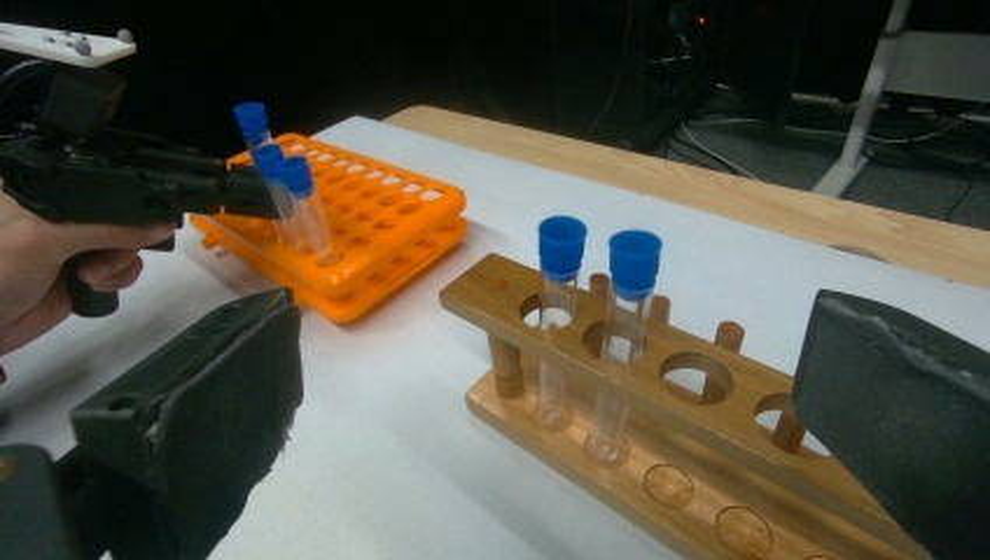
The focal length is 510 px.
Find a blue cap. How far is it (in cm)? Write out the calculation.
Pixel: (561, 227)
Edges: (562, 215), (562, 281)
Span in pixels = 281 - 215 = 66 px
Real span ~ 2.2 cm
Depth = focal length * real span / span in pixels = 510 * 2.2 / 66 = 17.0 cm
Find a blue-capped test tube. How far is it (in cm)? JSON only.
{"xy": [633, 243], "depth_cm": 15.9}
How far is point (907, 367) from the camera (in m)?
0.07
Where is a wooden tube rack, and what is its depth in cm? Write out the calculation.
Pixel: (720, 484)
Edges: (623, 512), (741, 339)
Span in pixels = sqrt((741 - 623)**2 + (512 - 339)**2) = 209 px
Real span ~ 8.6 cm
Depth = focal length * real span / span in pixels = 510 * 8.6 / 209 = 21.0 cm
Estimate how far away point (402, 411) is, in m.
0.28
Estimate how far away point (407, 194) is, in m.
0.37
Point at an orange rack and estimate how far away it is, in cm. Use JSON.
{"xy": [398, 220], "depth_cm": 33.8}
